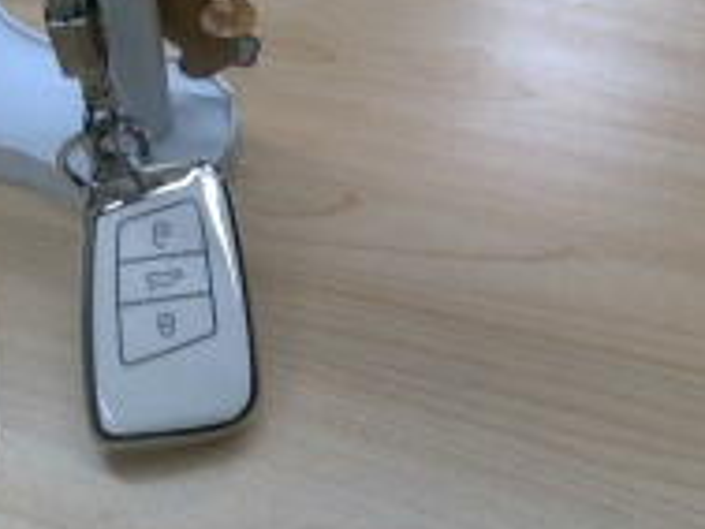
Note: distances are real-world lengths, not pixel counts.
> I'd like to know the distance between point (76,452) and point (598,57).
about 21.3 centimeters
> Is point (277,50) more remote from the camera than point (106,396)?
yes
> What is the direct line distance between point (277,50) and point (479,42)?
about 7.0 centimeters
